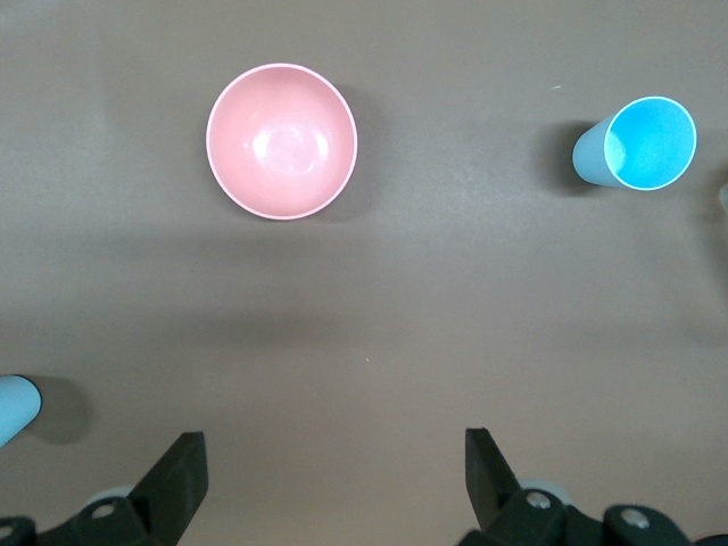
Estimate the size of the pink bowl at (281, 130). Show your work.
True size ≈ 13.6 cm
Opposite edges: (281, 64), (281, 218)
Size in the image = 218 - 64 = 154 px
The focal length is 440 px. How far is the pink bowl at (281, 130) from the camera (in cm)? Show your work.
Distance = focal length * true size / size in the image = 440 * 13.6 / 154 = 38.9 cm
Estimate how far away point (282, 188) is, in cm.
43.3
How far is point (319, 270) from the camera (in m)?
0.460
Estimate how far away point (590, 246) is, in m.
0.456
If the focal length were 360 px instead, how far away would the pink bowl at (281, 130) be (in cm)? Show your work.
Distance = focal length * true size / size in the image = 360 * 13.6 / 154 = 31.8 cm
